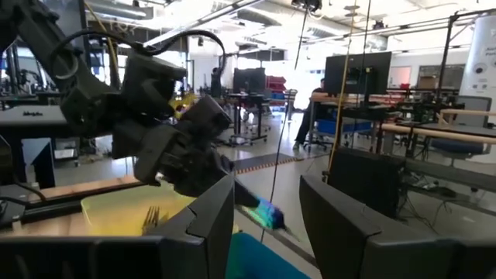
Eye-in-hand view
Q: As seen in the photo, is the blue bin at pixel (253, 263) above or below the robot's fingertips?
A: In the photo, the blue bin at pixel (253, 263) is below the robot's fingertips.
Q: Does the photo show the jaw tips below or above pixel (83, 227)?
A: The jaw tips appear above pixel (83, 227) in the photo.
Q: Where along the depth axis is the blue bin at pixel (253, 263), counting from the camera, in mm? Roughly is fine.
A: Estimated at 375 mm.
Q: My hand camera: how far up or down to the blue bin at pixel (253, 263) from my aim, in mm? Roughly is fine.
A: Roughly 249 mm down.
